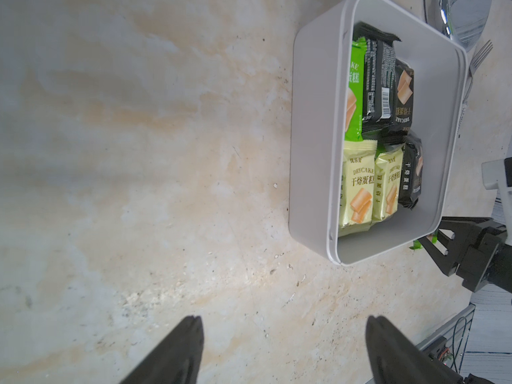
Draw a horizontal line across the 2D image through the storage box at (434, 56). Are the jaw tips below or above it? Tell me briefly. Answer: In the 2D image, the jaw tips are below the storage box at (434, 56).
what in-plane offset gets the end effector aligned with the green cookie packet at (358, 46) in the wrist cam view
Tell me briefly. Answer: 66 millimeters right and 104 millimeters up in the tool frame.
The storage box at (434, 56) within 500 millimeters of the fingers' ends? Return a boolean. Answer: True
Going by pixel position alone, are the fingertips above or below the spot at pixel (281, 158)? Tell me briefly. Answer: In the photo, the fingertips are below the spot at pixel (281, 158).
